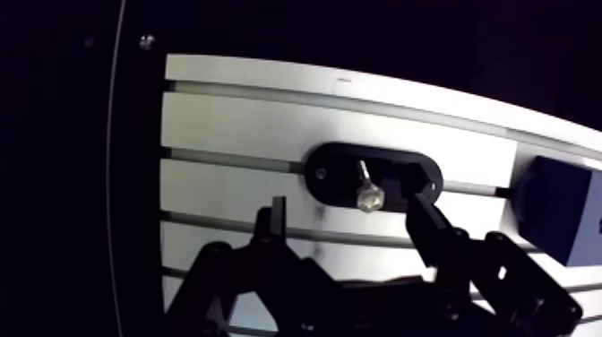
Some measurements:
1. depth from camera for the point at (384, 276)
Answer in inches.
10.4in.
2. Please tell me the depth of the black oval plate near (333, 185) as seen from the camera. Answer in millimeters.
235mm.
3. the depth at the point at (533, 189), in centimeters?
23.5cm.
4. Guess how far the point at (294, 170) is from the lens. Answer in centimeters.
25.2cm.
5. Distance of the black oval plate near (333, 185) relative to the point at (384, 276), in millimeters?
94mm.
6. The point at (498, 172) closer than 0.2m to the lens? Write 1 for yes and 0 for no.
0
